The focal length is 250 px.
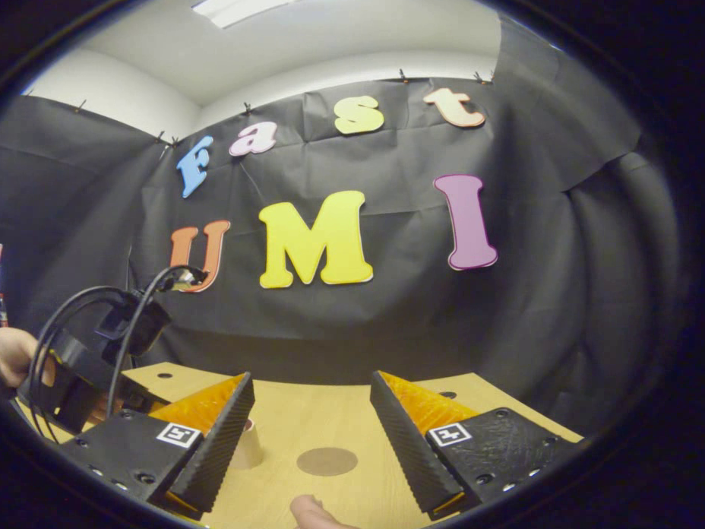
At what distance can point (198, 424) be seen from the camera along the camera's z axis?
0.218 ft

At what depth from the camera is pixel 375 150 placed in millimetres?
778

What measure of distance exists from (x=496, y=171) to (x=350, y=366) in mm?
811

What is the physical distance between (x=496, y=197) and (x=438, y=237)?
235mm

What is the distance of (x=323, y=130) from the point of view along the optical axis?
2.744 ft

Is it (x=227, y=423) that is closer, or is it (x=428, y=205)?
(x=227, y=423)

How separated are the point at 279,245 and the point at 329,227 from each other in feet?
0.588

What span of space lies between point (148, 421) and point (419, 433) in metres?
0.108

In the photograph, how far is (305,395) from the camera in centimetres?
58.1

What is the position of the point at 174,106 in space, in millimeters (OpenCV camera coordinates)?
(-1442, -1599, 1226)

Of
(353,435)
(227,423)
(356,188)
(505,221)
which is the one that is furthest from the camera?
(356,188)

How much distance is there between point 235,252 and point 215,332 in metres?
0.344

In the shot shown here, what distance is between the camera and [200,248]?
0.849m

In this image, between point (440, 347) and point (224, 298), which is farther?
point (224, 298)

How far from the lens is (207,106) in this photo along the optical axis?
153.8 centimetres

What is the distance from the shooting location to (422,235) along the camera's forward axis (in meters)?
0.667

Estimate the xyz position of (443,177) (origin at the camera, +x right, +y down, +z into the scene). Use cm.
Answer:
(27.1, -28.0, 63.1)

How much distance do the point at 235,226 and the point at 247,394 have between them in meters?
0.852

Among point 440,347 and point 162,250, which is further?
point 162,250

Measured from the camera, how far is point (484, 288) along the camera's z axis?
60.9 cm

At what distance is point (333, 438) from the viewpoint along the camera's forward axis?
0.356 meters

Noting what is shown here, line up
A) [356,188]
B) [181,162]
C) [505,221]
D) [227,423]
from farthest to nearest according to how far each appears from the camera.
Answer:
[181,162]
[356,188]
[505,221]
[227,423]

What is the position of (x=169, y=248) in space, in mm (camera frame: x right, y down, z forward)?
(-825, -90, 883)
